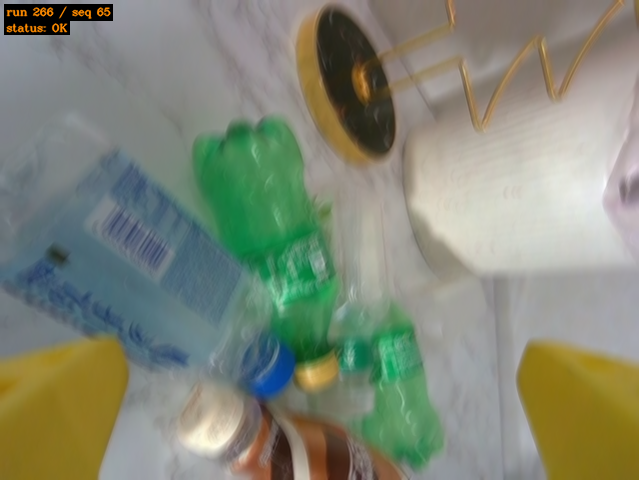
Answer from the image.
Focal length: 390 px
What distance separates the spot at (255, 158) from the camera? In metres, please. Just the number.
0.206
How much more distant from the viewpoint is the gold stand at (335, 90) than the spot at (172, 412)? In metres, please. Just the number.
0.150
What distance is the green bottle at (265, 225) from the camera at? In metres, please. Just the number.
0.209
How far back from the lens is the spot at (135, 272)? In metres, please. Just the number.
0.138
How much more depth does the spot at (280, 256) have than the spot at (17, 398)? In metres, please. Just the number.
0.142
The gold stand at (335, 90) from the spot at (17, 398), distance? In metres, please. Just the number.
0.332
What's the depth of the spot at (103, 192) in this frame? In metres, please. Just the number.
0.133
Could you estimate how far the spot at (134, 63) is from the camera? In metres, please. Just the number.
0.214
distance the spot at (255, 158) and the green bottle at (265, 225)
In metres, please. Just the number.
0.036
